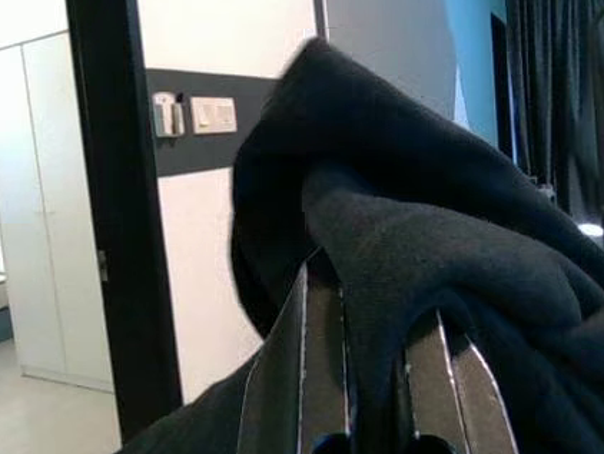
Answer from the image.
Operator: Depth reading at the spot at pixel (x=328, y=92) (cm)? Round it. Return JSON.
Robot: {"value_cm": 11}
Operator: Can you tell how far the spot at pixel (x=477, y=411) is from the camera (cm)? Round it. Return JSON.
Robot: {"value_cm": 7}
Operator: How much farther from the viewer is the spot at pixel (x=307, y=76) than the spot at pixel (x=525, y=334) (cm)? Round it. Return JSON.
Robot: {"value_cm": 2}
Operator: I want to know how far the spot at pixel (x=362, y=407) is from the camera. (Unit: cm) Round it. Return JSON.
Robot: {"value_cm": 7}
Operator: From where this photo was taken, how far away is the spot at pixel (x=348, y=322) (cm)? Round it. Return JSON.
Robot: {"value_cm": 8}
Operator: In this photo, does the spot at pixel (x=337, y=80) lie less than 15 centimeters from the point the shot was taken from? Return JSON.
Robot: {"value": true}
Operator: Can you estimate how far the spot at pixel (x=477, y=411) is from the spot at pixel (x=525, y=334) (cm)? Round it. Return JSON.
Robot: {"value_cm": 3}
